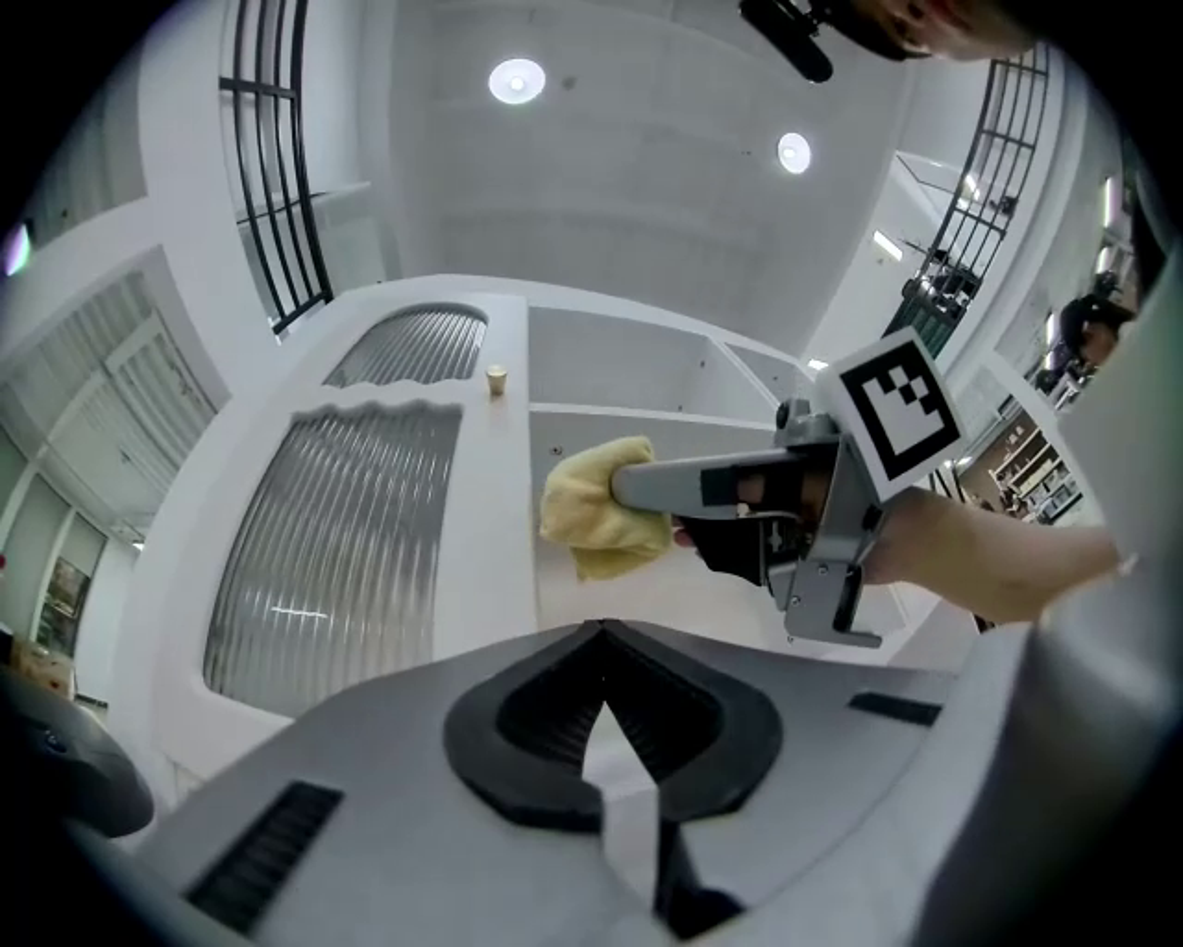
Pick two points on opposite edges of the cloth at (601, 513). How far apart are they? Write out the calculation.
True span: about 8.7 cm
Edge pixels: (586, 450), (617, 575)
Span in the image = sqrt((617 - 586)^2 + (575 - 450)^2) = 129 px
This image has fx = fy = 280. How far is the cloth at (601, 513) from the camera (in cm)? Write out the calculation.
Distance from the camera = focal length * true span / span in the image = 280 * 8.7 / 129 = 18.9 cm
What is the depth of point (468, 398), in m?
0.241
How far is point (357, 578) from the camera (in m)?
0.137
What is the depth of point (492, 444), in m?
0.214
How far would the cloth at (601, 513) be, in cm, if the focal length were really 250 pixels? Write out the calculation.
Distance from the camera = focal length * true span / span in the image = 250 * 8.7 / 129 = 16.9 cm
